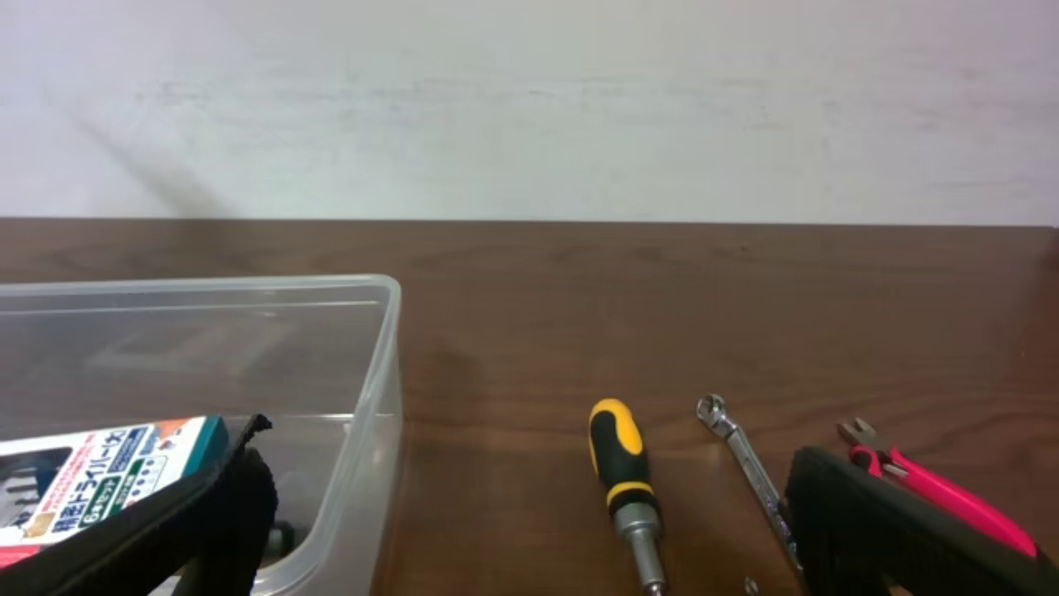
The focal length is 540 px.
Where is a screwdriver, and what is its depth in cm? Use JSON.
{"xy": [616, 444], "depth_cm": 28.7}
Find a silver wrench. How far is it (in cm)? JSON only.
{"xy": [712, 413], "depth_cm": 33.9}
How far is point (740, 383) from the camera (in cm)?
37.3
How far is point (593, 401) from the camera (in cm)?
35.9
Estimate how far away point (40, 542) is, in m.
0.245
